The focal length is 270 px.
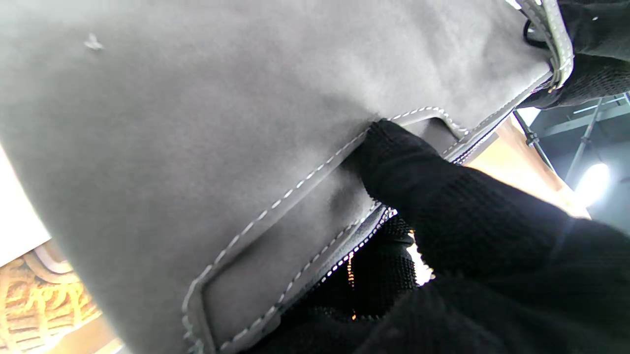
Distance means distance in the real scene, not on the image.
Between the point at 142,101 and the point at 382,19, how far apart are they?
0.105 m

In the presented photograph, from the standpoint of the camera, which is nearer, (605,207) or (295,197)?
(295,197)

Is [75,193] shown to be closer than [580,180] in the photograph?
Yes

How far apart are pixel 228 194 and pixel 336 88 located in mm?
58

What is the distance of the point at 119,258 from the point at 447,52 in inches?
6.18

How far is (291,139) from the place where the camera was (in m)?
0.094

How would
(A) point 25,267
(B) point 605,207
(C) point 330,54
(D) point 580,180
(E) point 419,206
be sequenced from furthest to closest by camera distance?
(D) point 580,180
(B) point 605,207
(A) point 25,267
(C) point 330,54
(E) point 419,206

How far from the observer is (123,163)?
0.077 meters

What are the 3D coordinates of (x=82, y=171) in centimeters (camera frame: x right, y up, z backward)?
(-6.3, 0.2, -7.3)

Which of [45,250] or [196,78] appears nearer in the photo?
[196,78]

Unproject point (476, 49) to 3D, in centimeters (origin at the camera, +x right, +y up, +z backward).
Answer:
(8.6, 6.7, -14.1)

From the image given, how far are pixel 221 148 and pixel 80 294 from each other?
486 millimetres

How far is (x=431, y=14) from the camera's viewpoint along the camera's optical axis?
0.450 ft

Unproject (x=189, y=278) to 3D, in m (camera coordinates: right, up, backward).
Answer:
(-0.033, -0.027, -0.073)

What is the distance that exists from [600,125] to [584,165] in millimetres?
1028

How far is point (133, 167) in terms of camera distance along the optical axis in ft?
0.252

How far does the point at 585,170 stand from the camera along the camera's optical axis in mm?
3718

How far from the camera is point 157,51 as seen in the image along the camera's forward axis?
89 mm

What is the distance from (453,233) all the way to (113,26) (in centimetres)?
11.8

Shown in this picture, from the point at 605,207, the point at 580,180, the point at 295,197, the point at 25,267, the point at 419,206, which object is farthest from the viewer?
the point at 580,180

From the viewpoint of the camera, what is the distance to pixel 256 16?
0.103m

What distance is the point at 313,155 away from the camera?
0.309 ft

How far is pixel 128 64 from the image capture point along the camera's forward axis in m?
0.085
